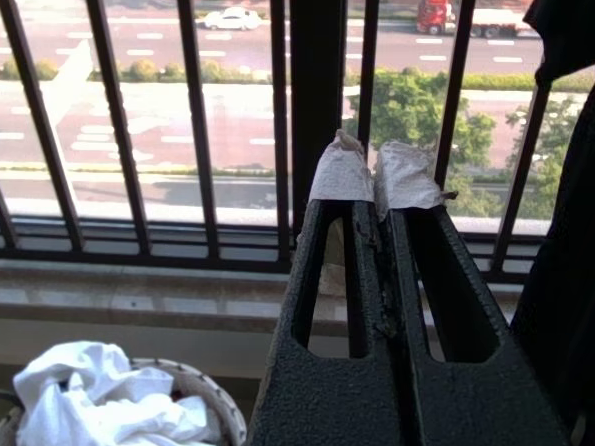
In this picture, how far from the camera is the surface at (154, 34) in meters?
I'd estimate 0.964m.
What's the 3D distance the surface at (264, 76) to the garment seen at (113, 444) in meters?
Estimated: 0.568m.
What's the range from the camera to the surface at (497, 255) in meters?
Roughly 1.169m from the viewpoint.
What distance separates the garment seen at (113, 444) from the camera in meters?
0.881m or so.
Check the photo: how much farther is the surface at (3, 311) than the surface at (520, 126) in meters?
My estimate is 0.215m.
